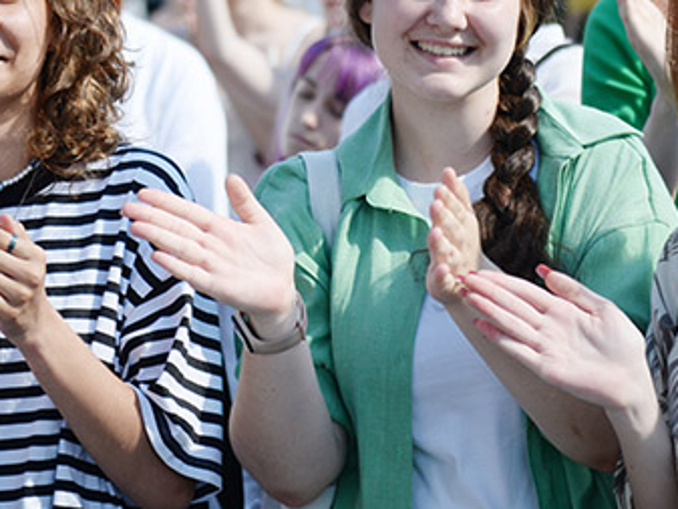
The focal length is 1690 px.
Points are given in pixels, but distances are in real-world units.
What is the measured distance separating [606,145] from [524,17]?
29 centimetres

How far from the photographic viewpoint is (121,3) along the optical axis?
388 cm

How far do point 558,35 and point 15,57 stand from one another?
162 cm

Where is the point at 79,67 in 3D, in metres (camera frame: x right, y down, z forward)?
(-0.49, -0.36, 3.24)

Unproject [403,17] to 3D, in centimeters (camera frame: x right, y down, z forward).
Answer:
(12, -43, 302)

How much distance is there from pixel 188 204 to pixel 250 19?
403cm

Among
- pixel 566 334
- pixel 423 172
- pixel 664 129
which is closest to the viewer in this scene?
pixel 566 334

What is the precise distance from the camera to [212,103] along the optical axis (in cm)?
433

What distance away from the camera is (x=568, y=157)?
303cm

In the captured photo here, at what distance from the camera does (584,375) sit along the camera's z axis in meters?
2.59

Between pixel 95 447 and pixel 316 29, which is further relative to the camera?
pixel 316 29

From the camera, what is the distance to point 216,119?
4.31 metres

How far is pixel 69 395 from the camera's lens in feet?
9.42

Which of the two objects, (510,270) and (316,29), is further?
(316,29)

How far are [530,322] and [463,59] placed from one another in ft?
2.04

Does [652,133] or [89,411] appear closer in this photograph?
[89,411]

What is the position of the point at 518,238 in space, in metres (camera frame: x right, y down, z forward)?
(0.31, -0.03, 2.95)

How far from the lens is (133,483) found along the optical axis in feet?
9.79

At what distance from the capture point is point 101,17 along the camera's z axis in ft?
10.9

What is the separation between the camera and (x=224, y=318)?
329 centimetres

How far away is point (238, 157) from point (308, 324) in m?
3.32

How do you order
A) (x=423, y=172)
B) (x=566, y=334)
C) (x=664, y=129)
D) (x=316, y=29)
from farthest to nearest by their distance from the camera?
(x=316, y=29)
(x=664, y=129)
(x=423, y=172)
(x=566, y=334)

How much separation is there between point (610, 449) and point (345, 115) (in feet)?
6.31
